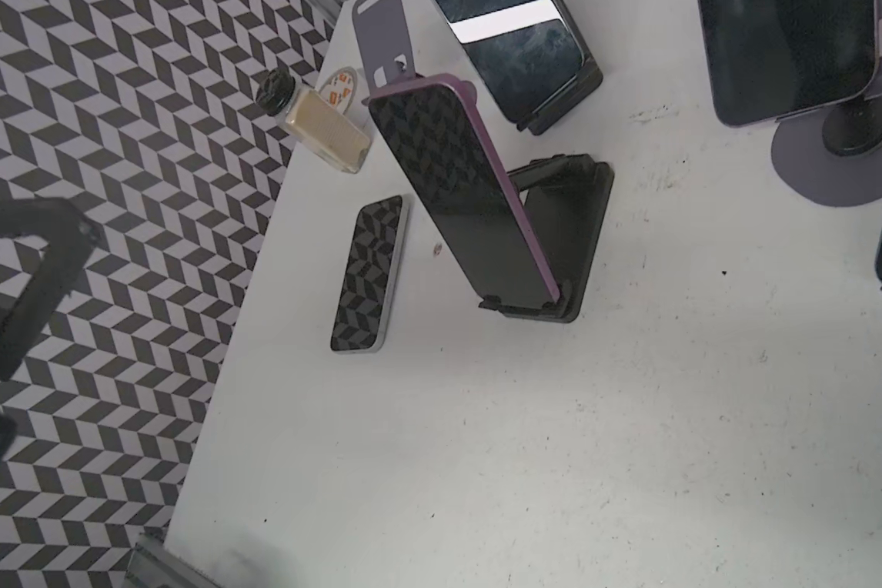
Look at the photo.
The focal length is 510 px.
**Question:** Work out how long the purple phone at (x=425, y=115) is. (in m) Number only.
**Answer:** 0.153

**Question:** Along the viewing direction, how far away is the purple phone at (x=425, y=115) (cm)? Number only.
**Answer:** 26.7

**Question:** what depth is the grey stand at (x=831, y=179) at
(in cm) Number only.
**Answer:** 28.2

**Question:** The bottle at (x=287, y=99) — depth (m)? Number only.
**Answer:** 0.507

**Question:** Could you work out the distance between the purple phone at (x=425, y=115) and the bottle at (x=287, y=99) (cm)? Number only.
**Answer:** 32.2

